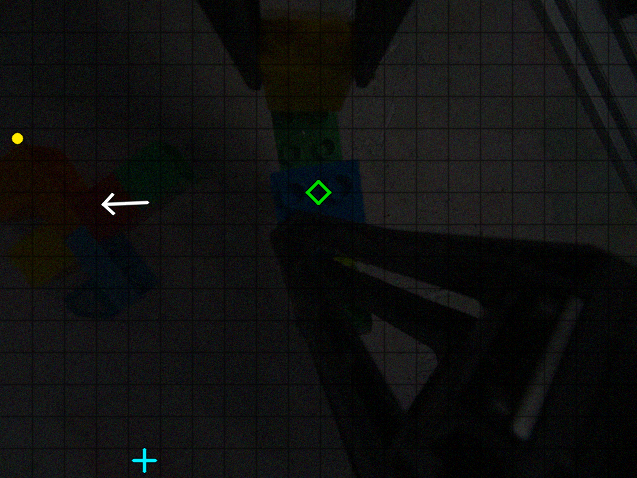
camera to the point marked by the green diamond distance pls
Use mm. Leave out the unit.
96
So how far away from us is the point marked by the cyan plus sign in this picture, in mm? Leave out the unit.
274
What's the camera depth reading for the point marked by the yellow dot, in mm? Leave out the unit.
211
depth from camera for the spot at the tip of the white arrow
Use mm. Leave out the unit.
193
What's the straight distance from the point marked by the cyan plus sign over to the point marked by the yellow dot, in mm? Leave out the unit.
298
